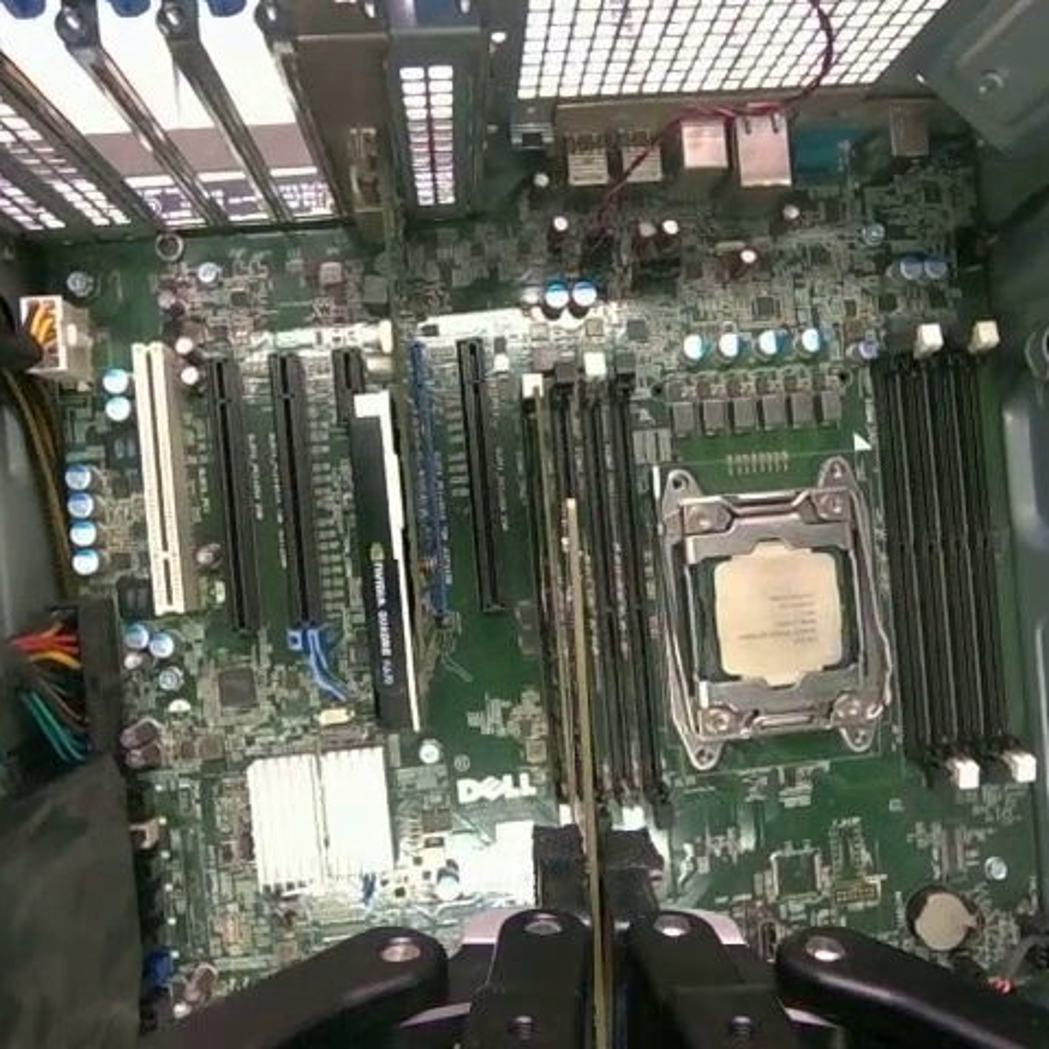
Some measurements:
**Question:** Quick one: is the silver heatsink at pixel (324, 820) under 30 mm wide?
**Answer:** No

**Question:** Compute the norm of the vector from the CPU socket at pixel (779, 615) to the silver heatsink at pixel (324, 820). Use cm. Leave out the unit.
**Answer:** 16.5

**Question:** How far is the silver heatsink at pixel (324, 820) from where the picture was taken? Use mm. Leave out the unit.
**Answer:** 279

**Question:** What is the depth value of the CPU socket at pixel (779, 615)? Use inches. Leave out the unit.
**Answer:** 11.5

